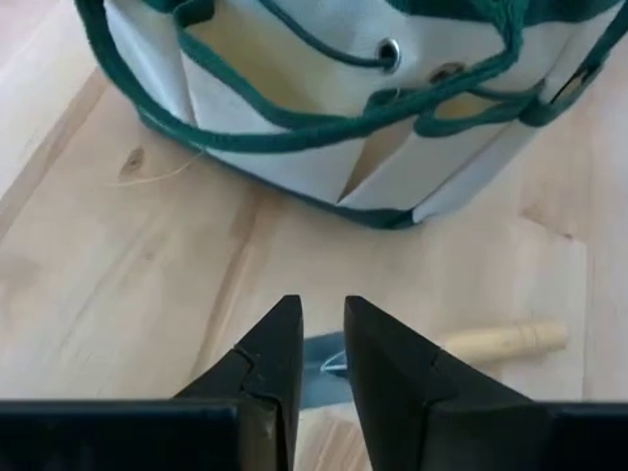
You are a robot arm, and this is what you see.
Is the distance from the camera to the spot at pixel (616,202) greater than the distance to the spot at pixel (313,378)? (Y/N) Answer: Y
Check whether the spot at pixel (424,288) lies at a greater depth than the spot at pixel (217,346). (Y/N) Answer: Y
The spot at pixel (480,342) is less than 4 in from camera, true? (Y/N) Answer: N
